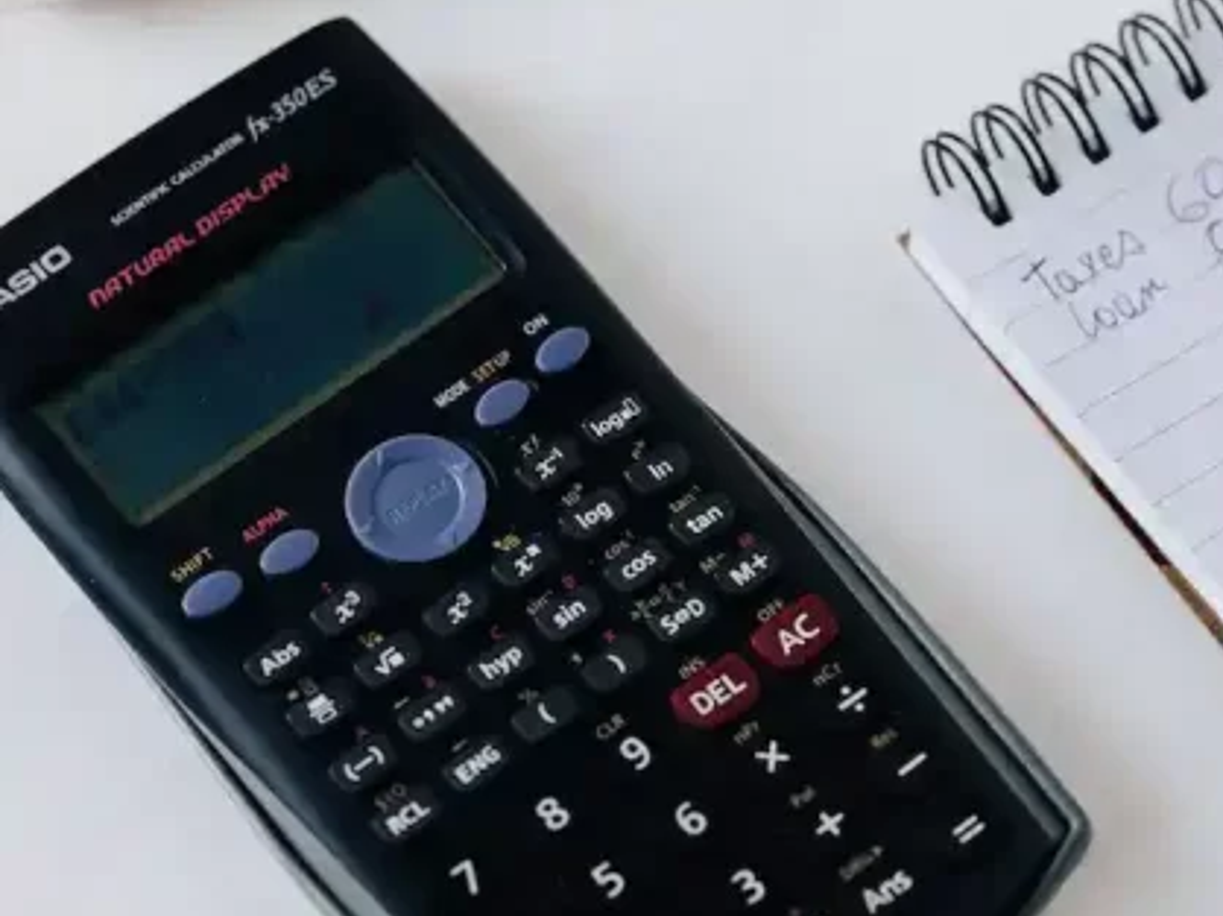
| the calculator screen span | 2 inches |
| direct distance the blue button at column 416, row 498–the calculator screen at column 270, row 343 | 1 inch |
